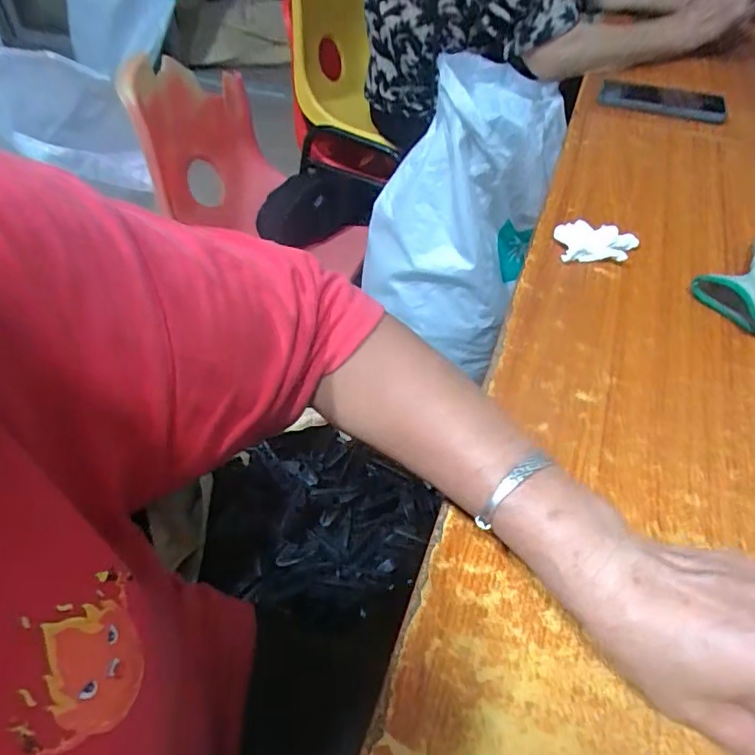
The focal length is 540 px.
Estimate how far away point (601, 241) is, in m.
0.51
